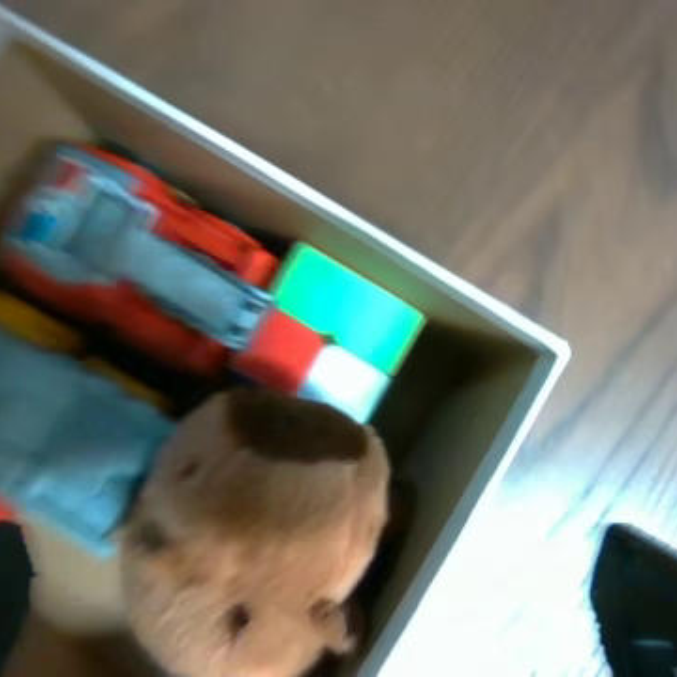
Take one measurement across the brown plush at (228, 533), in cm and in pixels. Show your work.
Real size ≈ 6.3 cm
Edge pixels: (134, 510), (364, 568)
Size in pixels = sqrt((364 - 134)^2 + (568 - 510)^2) = 237 px
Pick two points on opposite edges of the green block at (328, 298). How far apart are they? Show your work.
Real size ≈ 4.9 cm
Edge pixels: (281, 270), (409, 346)
Size in pixels = sqrt((409 - 281)^2 + (346 - 270)^2) = 149 px
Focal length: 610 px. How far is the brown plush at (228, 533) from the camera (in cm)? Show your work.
Depth = focal length * real size / size in pixels = 610 * 6.3 / 237 = 16.2 cm
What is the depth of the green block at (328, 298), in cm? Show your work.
Depth = focal length * real size / size in pixels = 610 * 4.9 / 149 = 20.1 cm
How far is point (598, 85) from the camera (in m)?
0.263
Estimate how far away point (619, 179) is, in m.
0.261
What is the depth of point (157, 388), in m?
0.208
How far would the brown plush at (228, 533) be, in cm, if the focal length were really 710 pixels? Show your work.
Depth = focal length * real size / size in pixels = 710 * 6.3 / 237 = 18.9 cm
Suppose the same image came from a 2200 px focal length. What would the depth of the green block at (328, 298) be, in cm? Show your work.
Depth = focal length * real size / size in pixels = 2200 * 4.9 / 149 = 72.3 cm
